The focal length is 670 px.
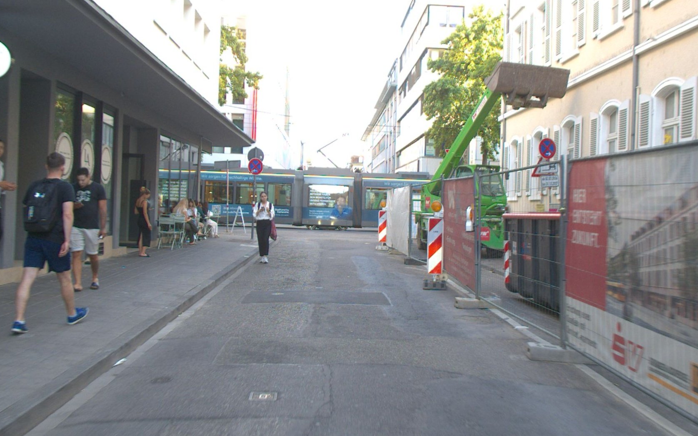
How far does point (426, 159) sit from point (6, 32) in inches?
1651

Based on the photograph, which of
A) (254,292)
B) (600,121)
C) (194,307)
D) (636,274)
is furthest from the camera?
(600,121)

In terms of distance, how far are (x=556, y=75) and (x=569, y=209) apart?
1279 cm

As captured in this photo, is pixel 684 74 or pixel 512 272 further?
pixel 684 74

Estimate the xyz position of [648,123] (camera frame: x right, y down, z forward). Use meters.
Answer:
(6.55, -1.97, 14.62)

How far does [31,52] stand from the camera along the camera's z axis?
10393 millimetres

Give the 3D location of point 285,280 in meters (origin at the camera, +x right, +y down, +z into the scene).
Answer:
(-1.21, 1.14, 12.91)

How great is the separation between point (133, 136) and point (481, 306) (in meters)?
11.4

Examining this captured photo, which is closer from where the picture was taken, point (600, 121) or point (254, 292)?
point (254, 292)

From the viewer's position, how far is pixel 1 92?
975 cm

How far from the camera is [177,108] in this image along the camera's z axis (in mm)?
17533

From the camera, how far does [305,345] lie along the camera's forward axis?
702cm

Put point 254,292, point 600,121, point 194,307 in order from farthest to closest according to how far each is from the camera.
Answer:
point 600,121
point 254,292
point 194,307

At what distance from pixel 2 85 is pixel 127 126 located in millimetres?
8257

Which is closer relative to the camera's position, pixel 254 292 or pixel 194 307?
pixel 194 307

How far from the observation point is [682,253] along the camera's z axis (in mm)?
4662

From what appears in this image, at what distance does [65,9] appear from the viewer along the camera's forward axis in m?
8.57

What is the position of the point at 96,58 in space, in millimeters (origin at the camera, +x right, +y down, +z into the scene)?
(-4326, -2601, 11543)

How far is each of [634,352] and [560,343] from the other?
2.40 m

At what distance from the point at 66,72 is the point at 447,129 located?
36369 millimetres

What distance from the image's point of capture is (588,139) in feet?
59.3

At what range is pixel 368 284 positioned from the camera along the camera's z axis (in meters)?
12.7

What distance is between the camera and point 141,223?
17737mm
